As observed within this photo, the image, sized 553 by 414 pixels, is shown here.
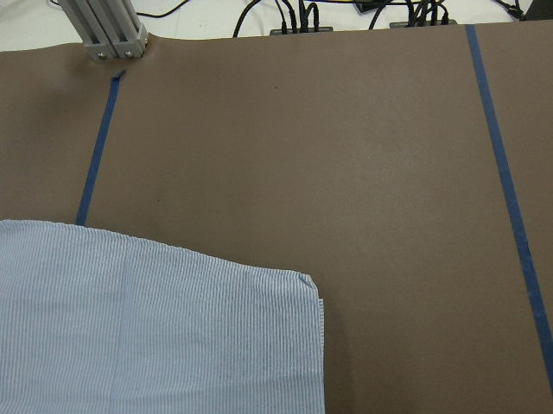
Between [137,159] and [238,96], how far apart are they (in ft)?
0.414

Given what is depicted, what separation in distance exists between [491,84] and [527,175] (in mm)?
109

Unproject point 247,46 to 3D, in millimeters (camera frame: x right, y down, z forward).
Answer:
(-35, -186, 464)

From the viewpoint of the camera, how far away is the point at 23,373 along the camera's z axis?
12.62 inches

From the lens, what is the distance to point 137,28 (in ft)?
1.483

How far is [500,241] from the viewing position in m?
0.338

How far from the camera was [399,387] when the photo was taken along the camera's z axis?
0.969 feet

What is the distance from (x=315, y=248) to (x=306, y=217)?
31 millimetres

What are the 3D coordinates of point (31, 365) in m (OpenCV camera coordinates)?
(-0.200, 0.130, 0.323)

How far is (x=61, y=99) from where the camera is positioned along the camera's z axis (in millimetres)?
452

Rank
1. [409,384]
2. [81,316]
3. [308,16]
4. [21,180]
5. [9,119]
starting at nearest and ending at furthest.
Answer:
1. [409,384]
2. [81,316]
3. [21,180]
4. [9,119]
5. [308,16]

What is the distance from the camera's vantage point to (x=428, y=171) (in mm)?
373

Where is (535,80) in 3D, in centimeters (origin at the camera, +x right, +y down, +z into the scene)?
(26.4, -12.8, 40.8)

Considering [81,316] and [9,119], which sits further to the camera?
[9,119]

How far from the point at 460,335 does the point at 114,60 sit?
0.458 metres

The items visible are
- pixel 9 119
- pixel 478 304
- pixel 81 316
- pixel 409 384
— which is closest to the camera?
pixel 409 384

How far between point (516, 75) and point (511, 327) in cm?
26.1

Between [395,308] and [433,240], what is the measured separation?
2.74 inches

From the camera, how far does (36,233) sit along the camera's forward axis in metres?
0.378

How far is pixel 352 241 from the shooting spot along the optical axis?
348 mm

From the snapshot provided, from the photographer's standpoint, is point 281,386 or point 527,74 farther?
point 527,74

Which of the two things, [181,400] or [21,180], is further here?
[21,180]

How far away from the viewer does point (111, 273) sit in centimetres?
35.4
